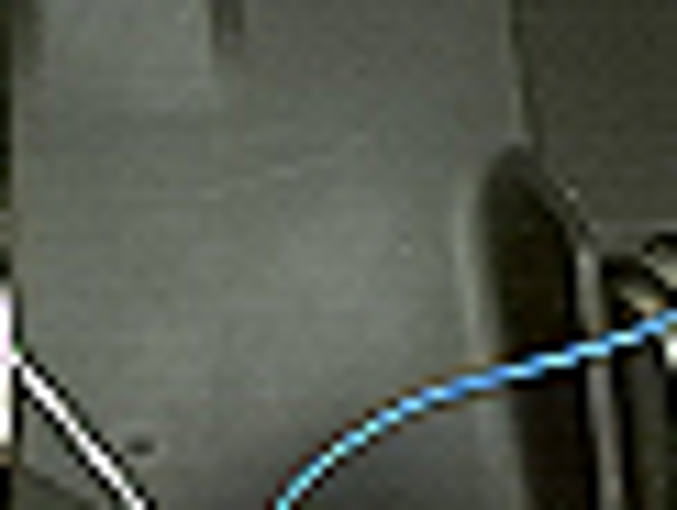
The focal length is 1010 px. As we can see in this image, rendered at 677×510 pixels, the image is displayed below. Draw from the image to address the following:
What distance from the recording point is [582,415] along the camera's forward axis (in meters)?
0.40

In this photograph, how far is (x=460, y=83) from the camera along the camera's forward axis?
1.489 ft

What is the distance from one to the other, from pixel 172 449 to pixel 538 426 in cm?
14.6

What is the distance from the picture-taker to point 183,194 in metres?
0.43

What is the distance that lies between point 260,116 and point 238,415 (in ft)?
0.41

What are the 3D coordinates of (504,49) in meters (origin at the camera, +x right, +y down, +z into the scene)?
(0.078, -0.096, 0.460)

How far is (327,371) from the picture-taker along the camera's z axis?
0.42 metres

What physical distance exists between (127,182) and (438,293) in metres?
0.14

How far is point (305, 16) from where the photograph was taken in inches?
17.74

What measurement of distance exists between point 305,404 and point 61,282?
0.350 ft

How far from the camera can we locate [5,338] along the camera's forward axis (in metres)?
0.41

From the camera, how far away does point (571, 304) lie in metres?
0.40

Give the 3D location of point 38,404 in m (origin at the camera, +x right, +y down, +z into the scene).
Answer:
(-0.111, 0.056, 0.406)

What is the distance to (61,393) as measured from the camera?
40.7 centimetres

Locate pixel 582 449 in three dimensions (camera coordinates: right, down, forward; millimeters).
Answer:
(98, 78, 397)

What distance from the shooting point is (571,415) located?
40.1cm

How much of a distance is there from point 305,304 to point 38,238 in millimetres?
107

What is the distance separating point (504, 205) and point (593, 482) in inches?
4.90
